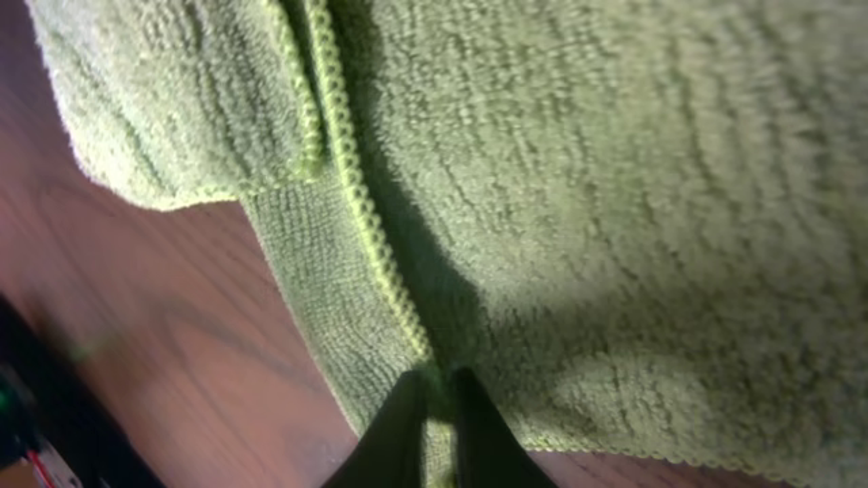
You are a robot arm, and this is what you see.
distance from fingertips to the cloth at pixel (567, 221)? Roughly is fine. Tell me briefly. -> The cloth is 5 centimeters away.
